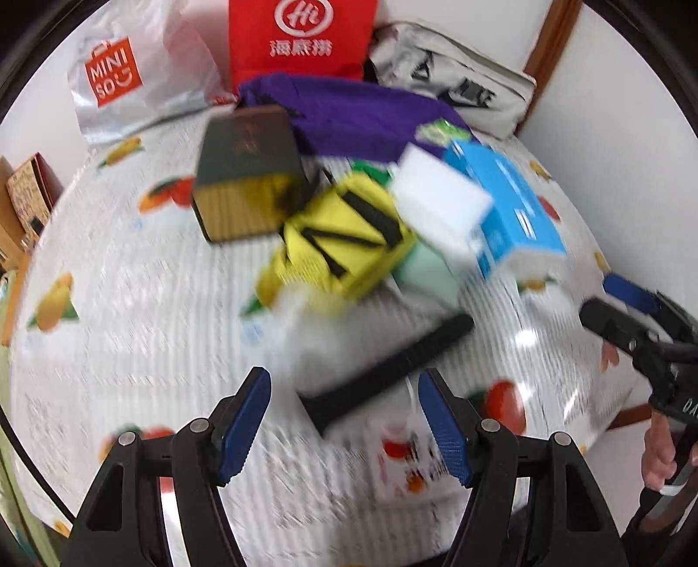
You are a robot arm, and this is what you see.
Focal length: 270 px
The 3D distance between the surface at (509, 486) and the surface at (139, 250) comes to 0.273 m.
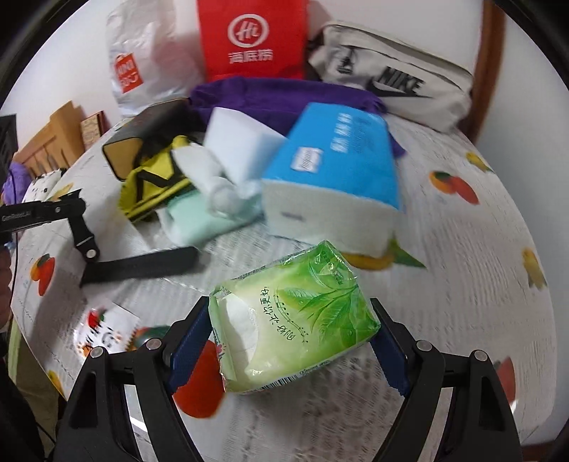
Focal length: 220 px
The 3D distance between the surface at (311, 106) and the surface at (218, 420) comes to 0.277 m.
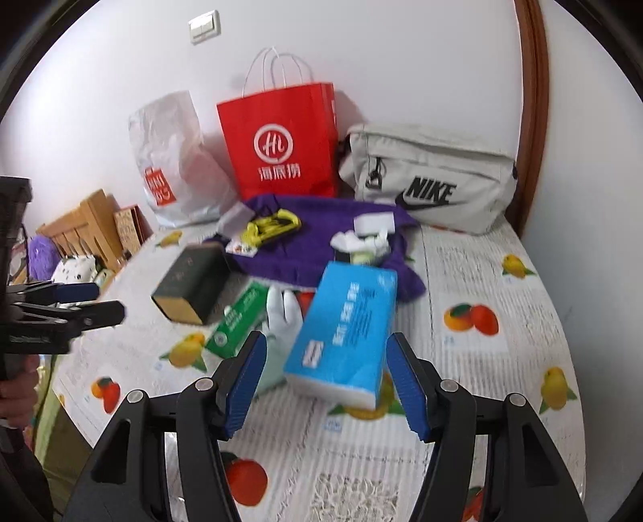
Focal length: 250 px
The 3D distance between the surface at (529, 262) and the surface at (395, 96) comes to 0.451 m.
